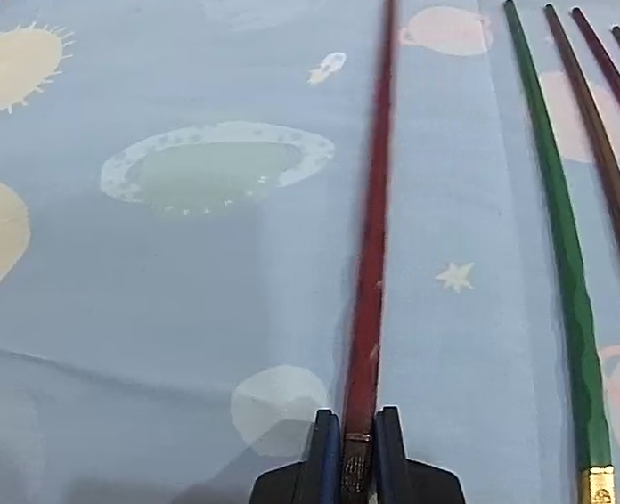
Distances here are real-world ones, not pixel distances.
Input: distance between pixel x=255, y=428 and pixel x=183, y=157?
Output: About 3.6 inches apart.
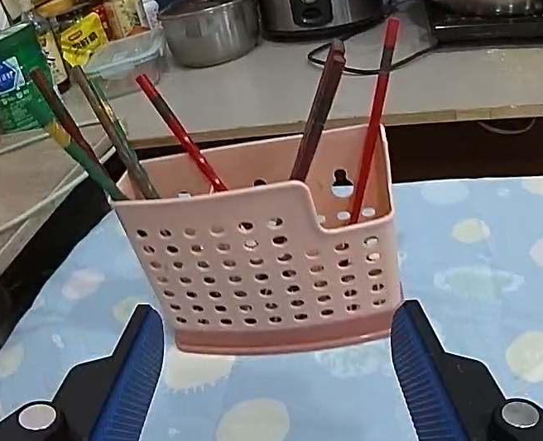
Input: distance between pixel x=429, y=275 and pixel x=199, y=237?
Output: About 7.8 inches apart.
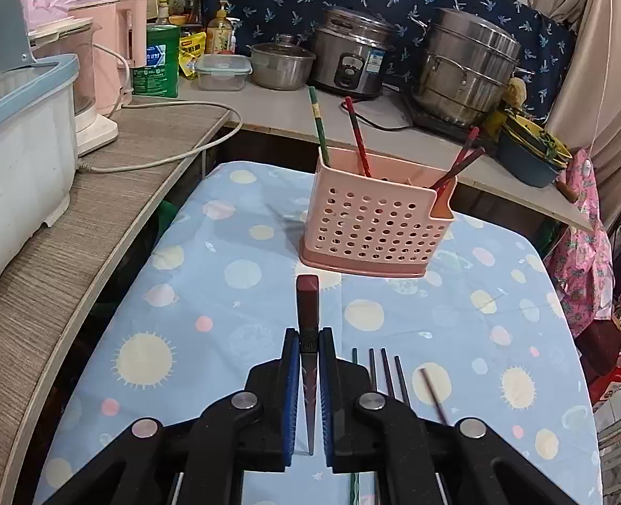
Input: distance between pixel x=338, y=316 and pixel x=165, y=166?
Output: About 12.6 inches apart.
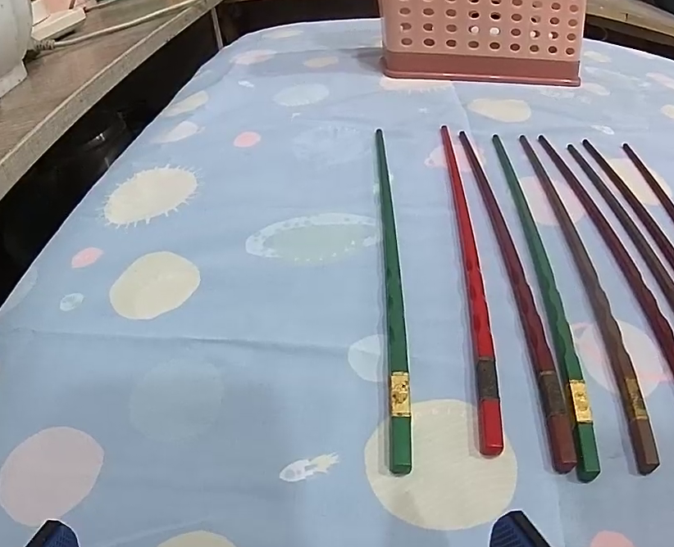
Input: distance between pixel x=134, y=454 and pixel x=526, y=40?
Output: About 17.0 inches apart.
